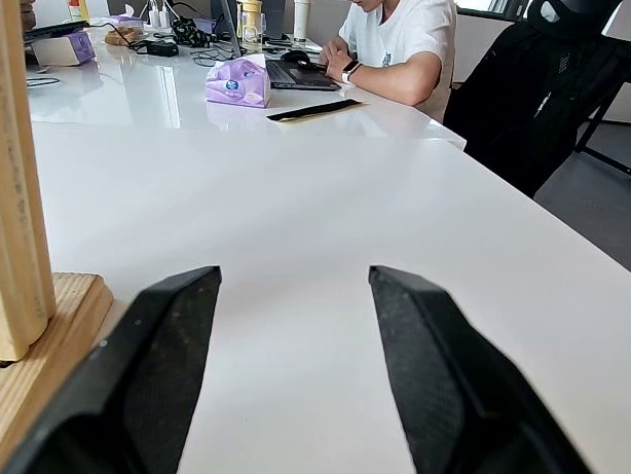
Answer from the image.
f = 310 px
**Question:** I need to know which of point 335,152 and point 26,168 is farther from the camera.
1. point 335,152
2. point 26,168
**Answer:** 1

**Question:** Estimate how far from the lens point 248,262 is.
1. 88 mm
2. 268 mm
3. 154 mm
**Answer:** 2

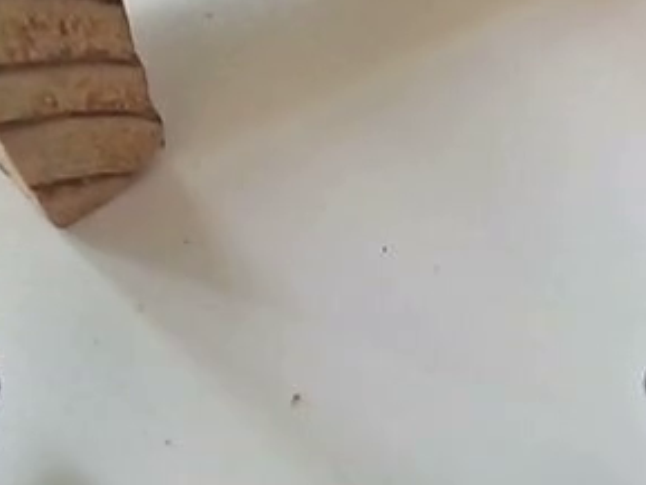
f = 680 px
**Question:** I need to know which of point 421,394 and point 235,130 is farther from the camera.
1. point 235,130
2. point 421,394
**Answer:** 1

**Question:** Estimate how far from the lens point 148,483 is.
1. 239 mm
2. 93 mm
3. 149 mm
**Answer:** 2

